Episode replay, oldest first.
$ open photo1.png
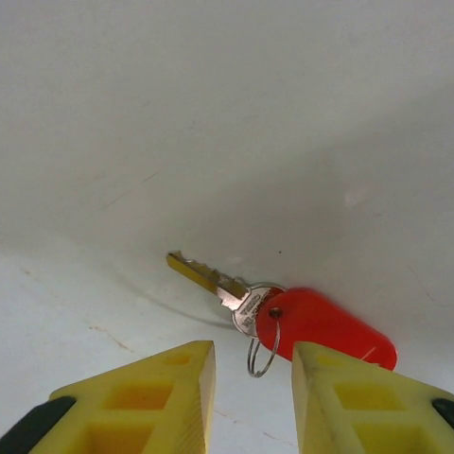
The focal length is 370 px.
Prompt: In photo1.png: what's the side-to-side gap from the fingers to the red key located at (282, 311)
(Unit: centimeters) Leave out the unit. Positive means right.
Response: 0.8

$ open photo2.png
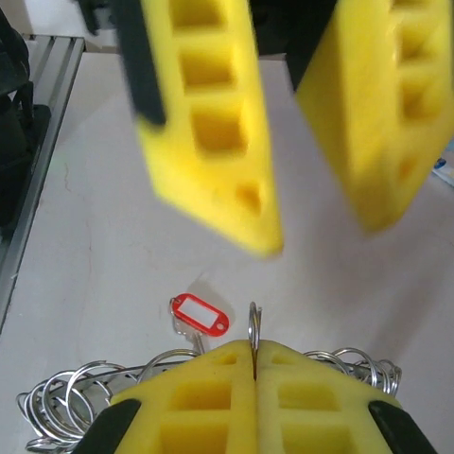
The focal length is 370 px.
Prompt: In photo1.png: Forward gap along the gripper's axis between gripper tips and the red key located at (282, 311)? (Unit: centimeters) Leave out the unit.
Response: 1.3

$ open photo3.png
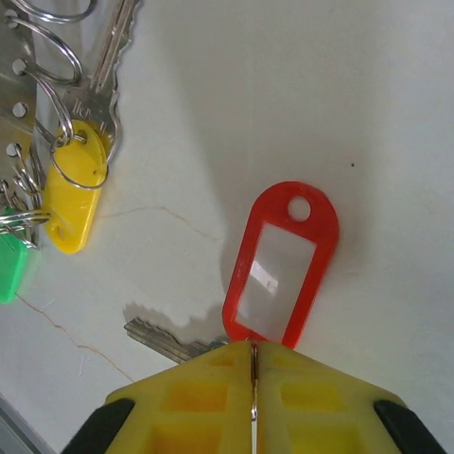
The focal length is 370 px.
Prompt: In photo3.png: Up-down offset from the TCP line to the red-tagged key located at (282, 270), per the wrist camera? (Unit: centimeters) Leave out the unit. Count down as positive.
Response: -2.1

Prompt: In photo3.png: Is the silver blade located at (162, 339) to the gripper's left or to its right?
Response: left

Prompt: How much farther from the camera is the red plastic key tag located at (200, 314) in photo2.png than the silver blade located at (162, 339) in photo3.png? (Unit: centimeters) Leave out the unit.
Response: 17.2

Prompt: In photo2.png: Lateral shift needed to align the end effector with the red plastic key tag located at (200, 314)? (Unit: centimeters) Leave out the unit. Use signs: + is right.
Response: -4.2

